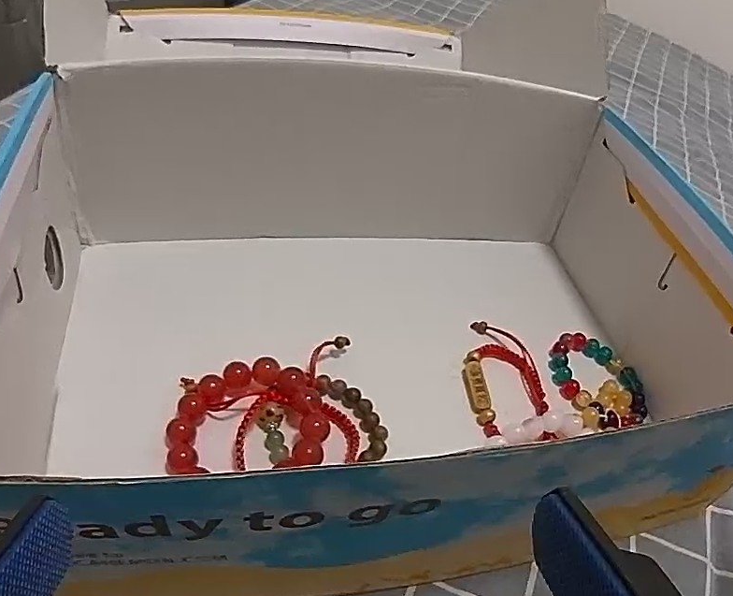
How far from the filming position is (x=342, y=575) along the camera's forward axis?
0.606 feet

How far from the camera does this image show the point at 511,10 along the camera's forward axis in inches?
17.75

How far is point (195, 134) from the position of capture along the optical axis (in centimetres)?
29.8

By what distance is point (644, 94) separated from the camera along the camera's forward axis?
0.839m

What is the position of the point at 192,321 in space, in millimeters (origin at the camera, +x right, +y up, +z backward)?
(-93, -12, -297)

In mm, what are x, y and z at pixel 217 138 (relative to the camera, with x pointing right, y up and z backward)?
(-81, 89, -303)

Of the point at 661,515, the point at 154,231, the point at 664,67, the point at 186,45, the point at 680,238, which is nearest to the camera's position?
the point at 661,515

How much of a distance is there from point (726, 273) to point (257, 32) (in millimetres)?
433

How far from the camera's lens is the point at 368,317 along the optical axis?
1.055 ft

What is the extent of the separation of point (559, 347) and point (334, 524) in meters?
0.218

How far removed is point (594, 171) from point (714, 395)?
16.6cm

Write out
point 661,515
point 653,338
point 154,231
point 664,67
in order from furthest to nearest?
point 664,67 → point 154,231 → point 653,338 → point 661,515

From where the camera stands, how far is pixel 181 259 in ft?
1.086

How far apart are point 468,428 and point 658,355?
0.414 feet

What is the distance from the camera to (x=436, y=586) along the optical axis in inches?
8.49

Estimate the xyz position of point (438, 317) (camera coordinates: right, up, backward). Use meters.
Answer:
(0.042, -0.011, -0.333)

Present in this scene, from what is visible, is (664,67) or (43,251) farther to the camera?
(664,67)

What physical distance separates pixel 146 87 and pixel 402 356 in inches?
7.76

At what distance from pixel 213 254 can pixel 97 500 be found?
0.774ft

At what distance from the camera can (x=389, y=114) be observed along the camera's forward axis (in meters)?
0.318

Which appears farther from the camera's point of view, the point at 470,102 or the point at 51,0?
the point at 470,102

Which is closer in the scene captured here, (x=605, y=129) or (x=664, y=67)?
(x=605, y=129)

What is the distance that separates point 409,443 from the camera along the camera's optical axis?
0.265 m
